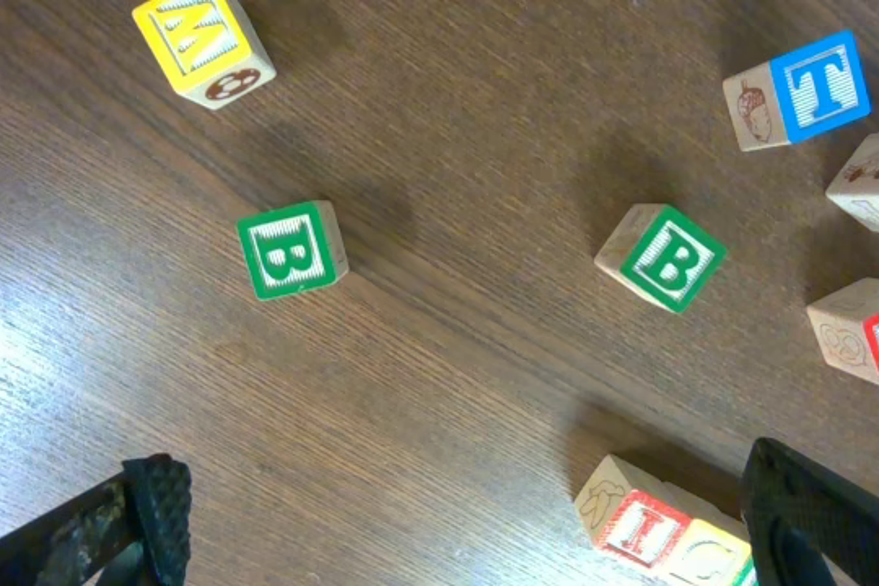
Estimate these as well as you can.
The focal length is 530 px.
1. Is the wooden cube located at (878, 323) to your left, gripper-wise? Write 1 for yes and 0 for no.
0
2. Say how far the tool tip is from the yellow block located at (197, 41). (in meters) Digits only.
0.164
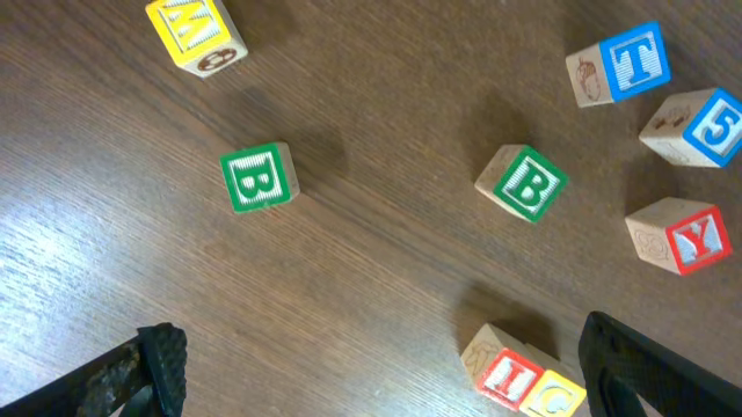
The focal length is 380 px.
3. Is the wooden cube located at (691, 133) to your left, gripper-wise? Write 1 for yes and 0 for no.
0
